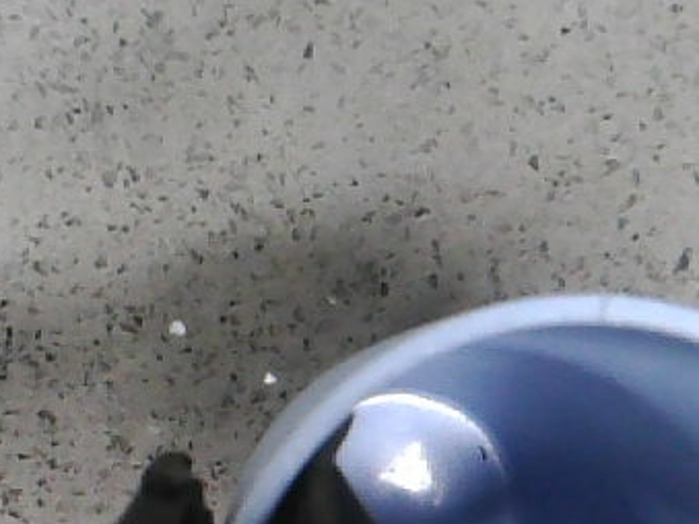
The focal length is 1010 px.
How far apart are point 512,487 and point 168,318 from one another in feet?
0.248

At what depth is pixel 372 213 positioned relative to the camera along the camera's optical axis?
21.4cm

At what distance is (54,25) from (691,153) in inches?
5.43

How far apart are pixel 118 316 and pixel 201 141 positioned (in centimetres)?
4.1

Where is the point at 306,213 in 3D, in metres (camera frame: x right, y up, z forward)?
(-0.009, 0.010, 0.213)

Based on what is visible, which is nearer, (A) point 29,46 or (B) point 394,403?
(B) point 394,403

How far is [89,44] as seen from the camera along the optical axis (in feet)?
0.697

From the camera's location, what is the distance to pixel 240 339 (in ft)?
0.679

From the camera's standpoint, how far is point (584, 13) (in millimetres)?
226

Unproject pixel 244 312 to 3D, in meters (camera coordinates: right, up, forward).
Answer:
(-0.022, -0.010, 0.208)

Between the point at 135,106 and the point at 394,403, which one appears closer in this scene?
the point at 394,403

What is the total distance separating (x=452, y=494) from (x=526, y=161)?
0.074 meters

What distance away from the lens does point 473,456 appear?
18.9 cm

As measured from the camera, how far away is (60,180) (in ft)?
0.681

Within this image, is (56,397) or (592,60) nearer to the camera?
(56,397)

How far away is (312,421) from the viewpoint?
108 mm

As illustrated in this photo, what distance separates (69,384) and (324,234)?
6.1 centimetres

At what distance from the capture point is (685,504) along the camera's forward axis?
14.8 cm

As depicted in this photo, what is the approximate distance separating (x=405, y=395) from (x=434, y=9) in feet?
0.282

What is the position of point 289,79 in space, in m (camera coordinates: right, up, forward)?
(-0.013, 0.039, 0.217)

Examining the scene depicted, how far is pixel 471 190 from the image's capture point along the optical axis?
218 mm
